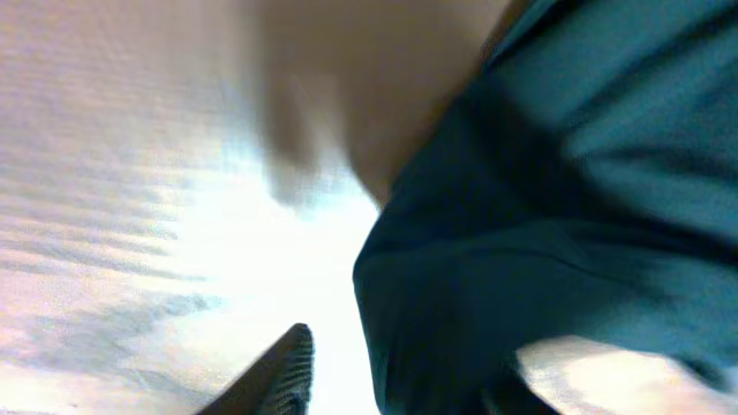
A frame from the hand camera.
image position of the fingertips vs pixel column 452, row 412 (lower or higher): higher
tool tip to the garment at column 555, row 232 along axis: 2.5 inches
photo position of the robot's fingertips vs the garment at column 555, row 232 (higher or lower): lower
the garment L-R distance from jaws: 3.0 inches right
